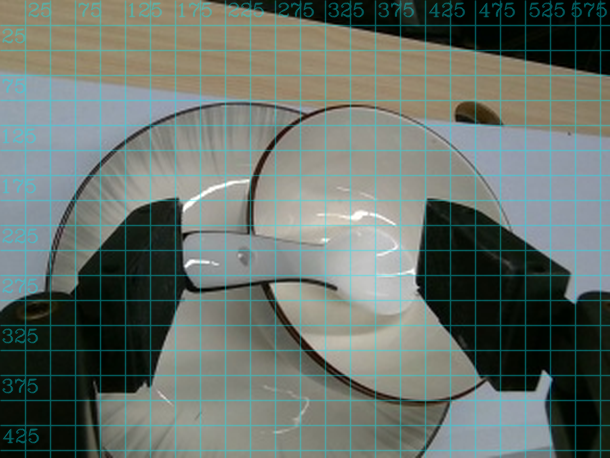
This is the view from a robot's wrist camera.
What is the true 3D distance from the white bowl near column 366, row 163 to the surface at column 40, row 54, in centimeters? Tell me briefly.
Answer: Around 20.6 cm, point to point.
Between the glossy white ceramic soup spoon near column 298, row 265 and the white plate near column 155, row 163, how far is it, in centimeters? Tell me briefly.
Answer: Approximately 9.6 cm.
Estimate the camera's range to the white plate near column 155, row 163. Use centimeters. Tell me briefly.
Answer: Its depth is about 19.0 cm.
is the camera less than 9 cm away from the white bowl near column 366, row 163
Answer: no
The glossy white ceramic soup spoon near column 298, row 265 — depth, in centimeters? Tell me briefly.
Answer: 13.9 cm.
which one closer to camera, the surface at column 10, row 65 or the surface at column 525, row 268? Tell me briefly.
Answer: The surface at column 525, row 268, I think.
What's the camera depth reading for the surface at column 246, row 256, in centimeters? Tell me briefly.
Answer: It's about 11.9 cm away.
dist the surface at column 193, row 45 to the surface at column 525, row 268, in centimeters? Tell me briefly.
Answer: roughly 27.0 cm
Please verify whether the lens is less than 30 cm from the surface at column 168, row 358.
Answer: yes
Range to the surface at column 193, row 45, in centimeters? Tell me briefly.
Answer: Looks like 27.9 cm.
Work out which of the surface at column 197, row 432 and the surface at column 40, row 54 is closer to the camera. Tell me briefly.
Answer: It's the surface at column 197, row 432.
